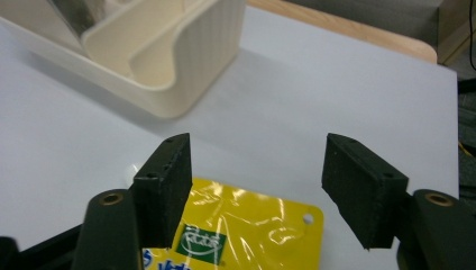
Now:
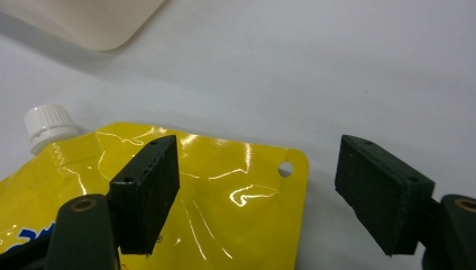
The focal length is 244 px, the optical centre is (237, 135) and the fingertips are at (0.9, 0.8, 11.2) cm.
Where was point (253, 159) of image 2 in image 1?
[285, 210]
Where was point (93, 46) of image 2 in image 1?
[162, 114]
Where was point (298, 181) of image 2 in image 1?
[317, 228]
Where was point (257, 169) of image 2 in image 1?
[288, 217]
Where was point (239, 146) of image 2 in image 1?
[275, 200]
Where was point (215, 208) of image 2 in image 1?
[263, 245]
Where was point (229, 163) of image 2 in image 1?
[269, 212]
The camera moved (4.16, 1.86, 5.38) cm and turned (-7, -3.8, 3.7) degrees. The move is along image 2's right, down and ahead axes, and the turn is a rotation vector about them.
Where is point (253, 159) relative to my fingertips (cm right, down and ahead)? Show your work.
In image 1: (285, 210)
Lens distortion: small
Without the rotation = (285, 210) rotated by (7, 3.8, -3.7) degrees = (304, 176)
Parallax in x = 304 − 253 = 51 px
Pixels from centre = 304 − 237 = 67 px
Depth = (focal length × move right − pixels from centre × move ahead) ÷ parallax = (244 × 4.16 − 67 × 5.38) ÷ 51 = (1015.04 − 360.46) ÷ 51 = 654.58 ÷ 51 = 12.8 cm
Right of the camera = (x − centre x) × depth ÷ focal length = (253 − 237) × 12.8 ÷ 244 = 0.8 cm
Down from the camera = (y − centre y) × depth ÷ focal length = (159 − 135) × 12.8 ÷ 244 = 1.3 cm
Offset = (right, down, depth) − fingertips = (0.8, 1.3, 12.8) − (0.9, 0.8, 11.2) = (-0.1, 0.5, 1.6) cm
If I closed now, would that point be between the fingertips? maybe
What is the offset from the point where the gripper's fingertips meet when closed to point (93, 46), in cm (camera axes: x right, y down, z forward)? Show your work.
In image 1: (162, 114)
Lens distortion: small
Without the rotation = (162, 114) rotated by (7, 3.8, -3.7) degrees = (176, 89)
Parallax in x = 176 − 93 = 83 px
Pixels from centre = 176 − 237 = -61 px
Depth = (focal length × move right − pixels from centre × move ahead) ÷ parallax = (244 × 4.16 − (-61) × 5.38) ÷ 83 = (1015.04 − (-328.18)) ÷ 83 = 1343.22 ÷ 83 = 16.2 cm
Right of the camera = (x − centre x) × depth ÷ focal length = (93 − 237) × 16.2 ÷ 244 = -9.6 cm
Down from the camera = (y − centre y) × depth ÷ focal length = (46 − 135) × 16.2 ÷ 244 = -5.9 cm
Offset = (right, down, depth) − fingertips = (-9.6, -5.9, 16.2) − (0.9, 0.8, 11.2) = (-10.5, -6.7, 5.0) cm
If I closed now, would that point be between the fingertips? no
